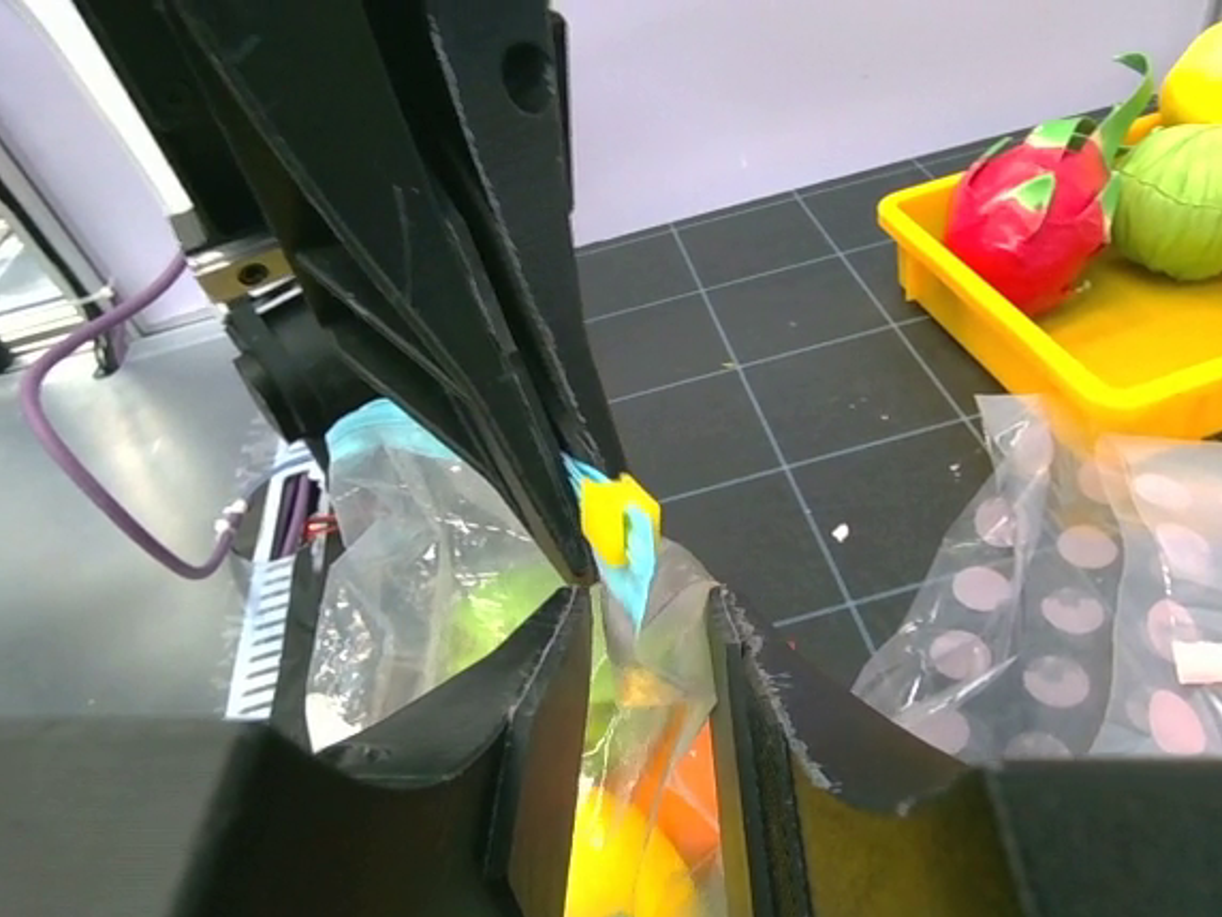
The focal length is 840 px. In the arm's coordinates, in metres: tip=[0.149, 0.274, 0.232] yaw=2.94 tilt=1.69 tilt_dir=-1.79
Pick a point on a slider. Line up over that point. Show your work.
Slider: pixel (618, 520)
Going straight down, the gripper lands at: (645, 612)
Gap right in the image ≈ 0.002 m
Gap up in the image ≈ -0.009 m, ignoring height (the point only appears above the landing spot because of the viewpoint)
Image right, in the arm's axes = (cos(yaw), sin(yaw)) = (cos(2.94), sin(2.94)) = (-0.980, 0.200)
Image up, in the arm's axes = (-sin(yaw), cos(yaw)) = (-0.200, -0.980)
Move = gap right * image right + gap up * image up = 0.002 * (-0.980, 0.200) + (-0.009) * (-0.200, -0.980) = (0.000, 0.009) m
New position = tip + move = (0.149, 0.274) + (0.000, 0.009) = (0.149, 0.283) m
Distance to move = sqrt(0.000^2 + 0.009^2) = 0.009 m
Lined up already (within 0.02 m)? 0.009 < 0.02, so yes
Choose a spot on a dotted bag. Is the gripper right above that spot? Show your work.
Dotted bag: pixel (1129, 620)
Going straight down, the gripper lands at: (645, 612)
Gap right in the image ≈ 0.167 m
Gap up in the image ≈ 0.120 m
Image right, in the arm's axes = (cos(yaw), sin(yaw)) = (cos(2.94), sin(2.94)) = (-0.980, 0.200)
Image up, in the arm's axes = (-sin(yaw), cos(yaw)) = (-0.200, -0.980)
Move = gap right * image right + gap up * image up = 0.167 * (-0.980, 0.200) + 0.120 * (-0.200, -0.980) = (-0.188, -0.084) m
New position = tip + move = (0.149, 0.274) + (-0.188, -0.084) = (-0.039, 0.190) m
Distance to move = sqrt((-0.188)^2 + (-0.084)^2) = 0.206 m
Lined up (within 0.02 m)? 0.206 >= 0.02, so no
